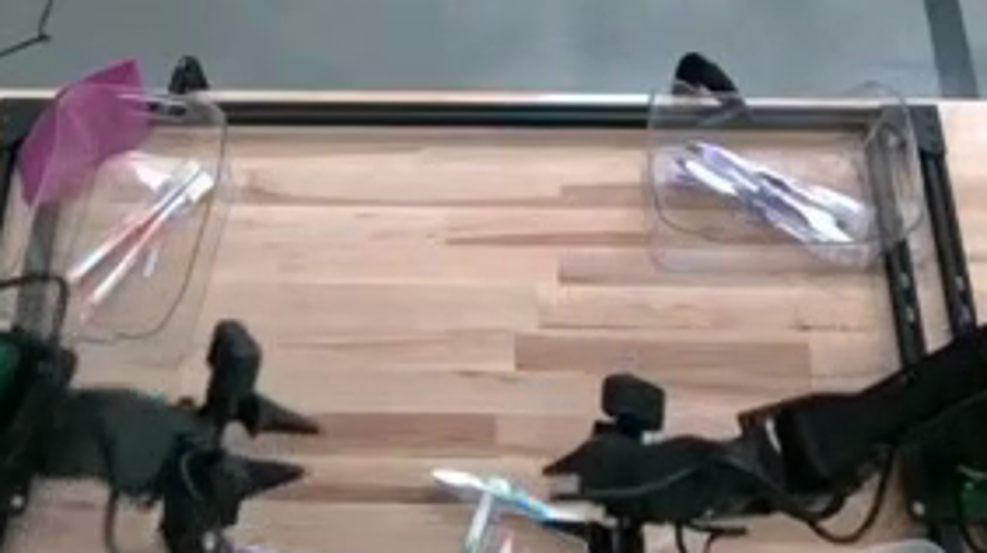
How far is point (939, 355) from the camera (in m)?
0.74
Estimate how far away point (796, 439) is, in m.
0.82
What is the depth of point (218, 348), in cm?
77.7
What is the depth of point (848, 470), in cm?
78.7
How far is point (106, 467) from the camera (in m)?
0.67
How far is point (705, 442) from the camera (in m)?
0.78
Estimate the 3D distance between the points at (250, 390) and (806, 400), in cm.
40.2
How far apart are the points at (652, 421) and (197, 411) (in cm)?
38.5
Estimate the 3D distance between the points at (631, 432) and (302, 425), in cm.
28.2
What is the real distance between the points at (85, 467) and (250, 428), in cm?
14.9
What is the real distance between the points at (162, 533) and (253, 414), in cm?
12.4
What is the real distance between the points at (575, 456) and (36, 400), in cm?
44.8
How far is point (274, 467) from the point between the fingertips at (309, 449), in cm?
3.0
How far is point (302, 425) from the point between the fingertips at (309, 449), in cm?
3.2
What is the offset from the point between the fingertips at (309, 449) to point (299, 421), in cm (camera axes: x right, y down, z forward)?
-0.5, -2.4, -2.3
